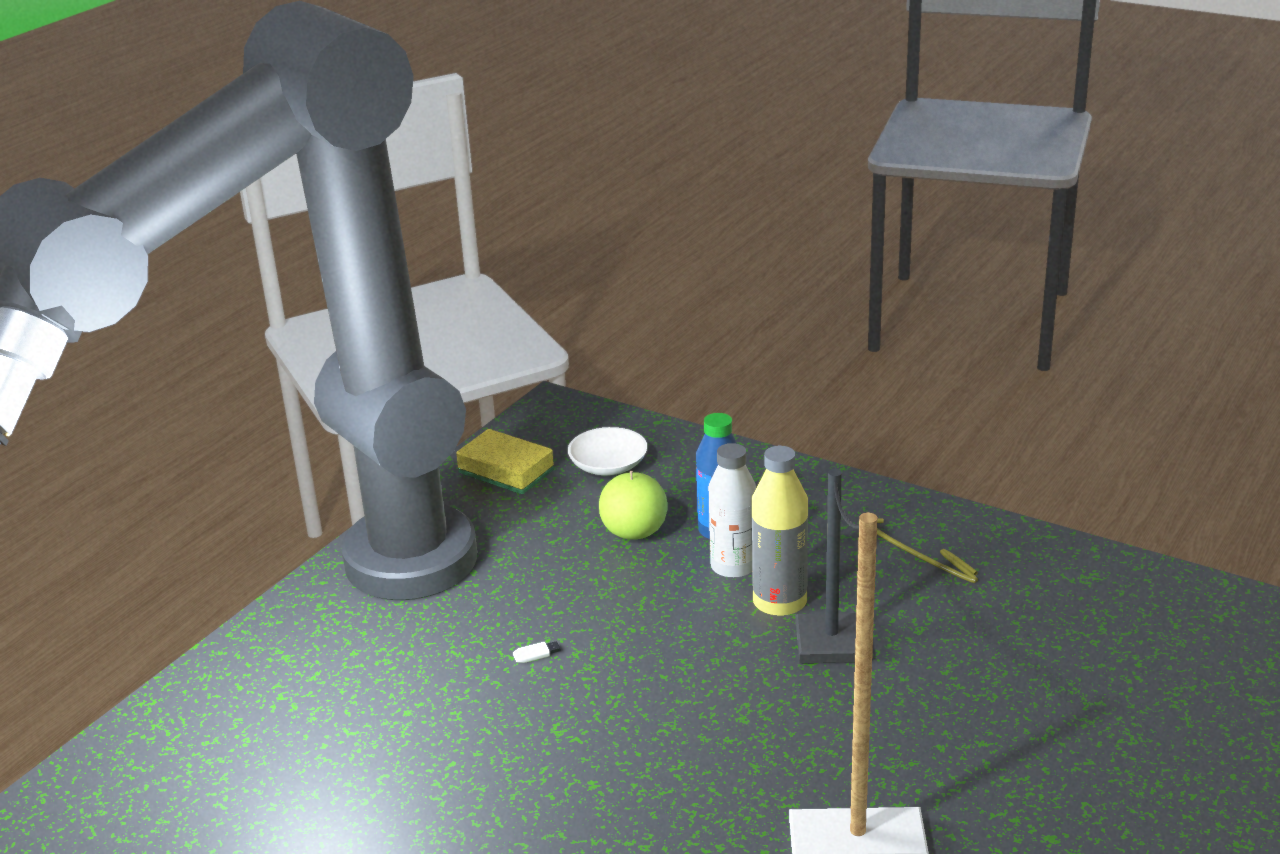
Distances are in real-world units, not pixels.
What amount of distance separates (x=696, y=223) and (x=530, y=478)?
2582 mm

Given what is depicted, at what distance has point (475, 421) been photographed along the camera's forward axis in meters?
3.549

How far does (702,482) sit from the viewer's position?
176.8 centimetres

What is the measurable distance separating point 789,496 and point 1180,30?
14.912 feet

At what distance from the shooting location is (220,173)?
57.76 inches

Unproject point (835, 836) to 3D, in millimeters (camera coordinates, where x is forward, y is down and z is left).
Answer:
(1391, 347, -166)

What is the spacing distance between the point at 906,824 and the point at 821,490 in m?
0.544

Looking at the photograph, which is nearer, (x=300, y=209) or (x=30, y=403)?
(x=300, y=209)

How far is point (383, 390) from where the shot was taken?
1.619 m

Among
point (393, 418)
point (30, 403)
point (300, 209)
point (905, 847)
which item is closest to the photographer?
point (905, 847)

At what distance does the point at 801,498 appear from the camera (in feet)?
5.323

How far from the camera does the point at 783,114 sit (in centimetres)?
506.5

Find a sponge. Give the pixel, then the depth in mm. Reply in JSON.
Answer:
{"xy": [505, 461], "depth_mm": 1901}

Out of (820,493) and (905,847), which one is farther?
(820,493)

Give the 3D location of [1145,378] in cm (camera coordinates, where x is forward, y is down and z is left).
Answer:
(358.0, -10.6, -110.3)

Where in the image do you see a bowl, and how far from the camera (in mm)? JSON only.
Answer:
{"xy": [607, 450], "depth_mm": 1960}

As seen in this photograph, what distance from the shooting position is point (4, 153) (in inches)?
199.79

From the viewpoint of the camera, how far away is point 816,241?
4260 mm

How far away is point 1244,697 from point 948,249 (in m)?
2.745
